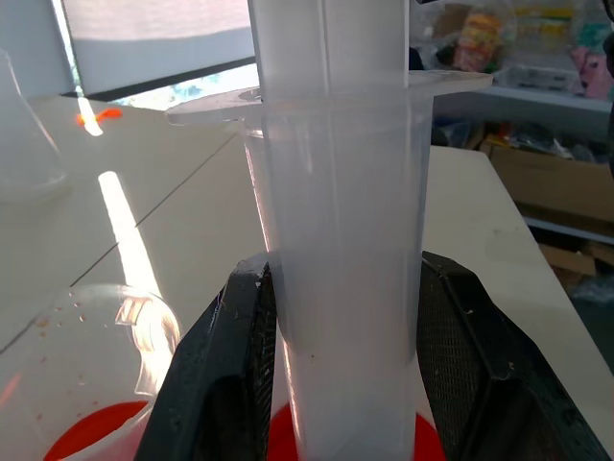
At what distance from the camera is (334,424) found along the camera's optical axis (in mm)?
97

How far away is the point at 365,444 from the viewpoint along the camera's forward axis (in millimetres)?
98

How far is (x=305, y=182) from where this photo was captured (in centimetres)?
7.5

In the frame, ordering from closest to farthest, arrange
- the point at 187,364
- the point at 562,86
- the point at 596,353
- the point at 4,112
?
the point at 187,364, the point at 596,353, the point at 4,112, the point at 562,86

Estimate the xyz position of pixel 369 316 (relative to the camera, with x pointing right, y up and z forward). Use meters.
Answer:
(0.014, -0.019, 0.085)

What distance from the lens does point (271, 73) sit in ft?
0.24

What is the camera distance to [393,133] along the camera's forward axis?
0.232 feet

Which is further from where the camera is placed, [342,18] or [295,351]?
[295,351]

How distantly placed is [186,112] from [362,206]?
37mm

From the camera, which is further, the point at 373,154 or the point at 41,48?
the point at 41,48

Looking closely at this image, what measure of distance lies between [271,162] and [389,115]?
0.96 inches

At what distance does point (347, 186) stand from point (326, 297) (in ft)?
0.08

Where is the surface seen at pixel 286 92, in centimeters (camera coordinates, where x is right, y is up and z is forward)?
(-0.4, 2.6, 7.2)

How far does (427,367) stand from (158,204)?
374 millimetres

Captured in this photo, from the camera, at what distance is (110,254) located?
1.080 feet

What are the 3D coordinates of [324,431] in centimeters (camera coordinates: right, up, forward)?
(0.4, -5.2, 9.8)

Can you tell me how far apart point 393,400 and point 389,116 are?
0.07 m

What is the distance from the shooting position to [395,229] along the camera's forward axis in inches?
3.06

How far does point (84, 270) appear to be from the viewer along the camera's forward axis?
0.31 meters

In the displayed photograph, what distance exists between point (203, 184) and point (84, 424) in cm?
30.2

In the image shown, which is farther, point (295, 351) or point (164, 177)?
point (164, 177)

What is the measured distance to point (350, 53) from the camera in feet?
0.22

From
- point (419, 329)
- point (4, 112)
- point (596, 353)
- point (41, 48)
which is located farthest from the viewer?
point (41, 48)
